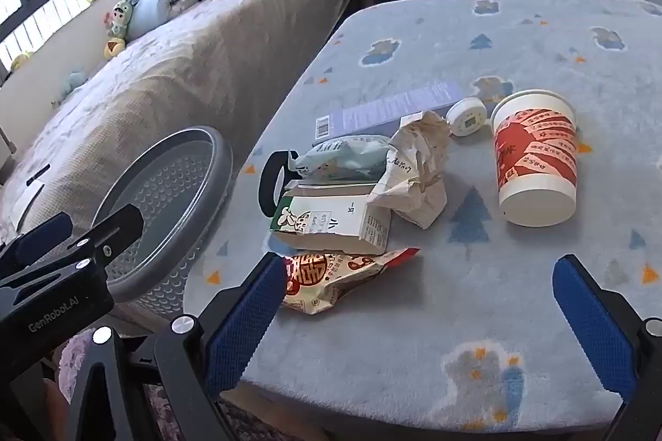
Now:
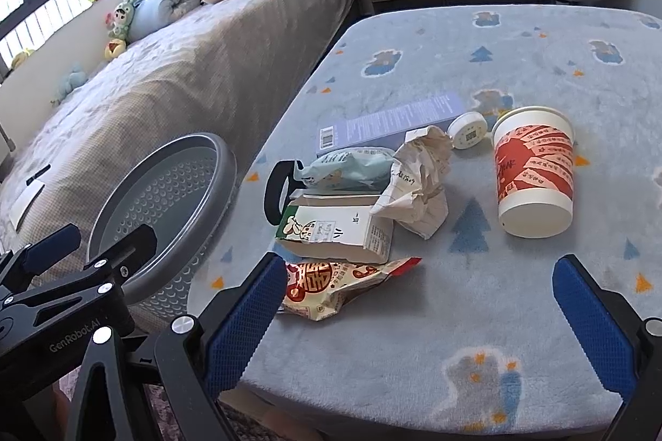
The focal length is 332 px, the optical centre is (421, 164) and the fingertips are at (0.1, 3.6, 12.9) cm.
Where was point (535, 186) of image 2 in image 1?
[536, 172]
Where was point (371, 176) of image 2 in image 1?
[367, 164]
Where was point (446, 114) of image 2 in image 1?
[444, 100]
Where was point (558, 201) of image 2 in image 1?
[560, 187]
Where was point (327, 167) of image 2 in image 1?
[322, 156]
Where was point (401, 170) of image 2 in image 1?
[396, 157]
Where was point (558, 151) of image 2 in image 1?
[560, 136]
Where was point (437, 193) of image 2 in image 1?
[435, 181]
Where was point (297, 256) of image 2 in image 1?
[292, 249]
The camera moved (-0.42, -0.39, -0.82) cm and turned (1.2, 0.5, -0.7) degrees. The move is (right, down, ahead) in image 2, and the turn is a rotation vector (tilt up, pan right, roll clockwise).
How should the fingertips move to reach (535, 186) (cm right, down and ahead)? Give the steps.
Match in image 1: (536, 172)
Lens distortion: small
Corrected for the turn = (536, 172) rotated by (-1.2, -0.5, 0.7) degrees = (533, 180)
Disparity in y = 180 - 186 = -6 px, too small to triangulate
Depth ≈ 21.0 cm
Right of the camera ≈ 7.5 cm
Down from the camera ≈ 1.5 cm
From the fingertips = (right, down, depth) - fingertips = (7.5, 1.5, 21.0) - (0.1, 3.6, 12.9) = (7.4, -2.1, 8.1) cm
Between the fingers? no
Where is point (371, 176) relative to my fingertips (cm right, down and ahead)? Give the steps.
Match in image 1: (367, 164)
Lens distortion: small
Corrected for the turn = (367, 164) rotated by (-1.2, -0.5, 0.7) degrees = (364, 170)
Disparity in x = 364 - 371 = -7 px, too small to triangulate
Depth ≈ 26.1 cm
Right of the camera = (x - centre x) × depth / focal length = (371 - 421) × 26.1 / 332 = -3.9 cm
Down from the camera = (y - centre y) × depth / focal length = (176 - 164) × 26.1 / 332 = 0.9 cm
From the fingertips = (right, down, depth) - fingertips = (-3.9, 0.9, 26.1) - (0.1, 3.6, 12.9) = (-4.0, -2.7, 13.2) cm
Between the fingers? no
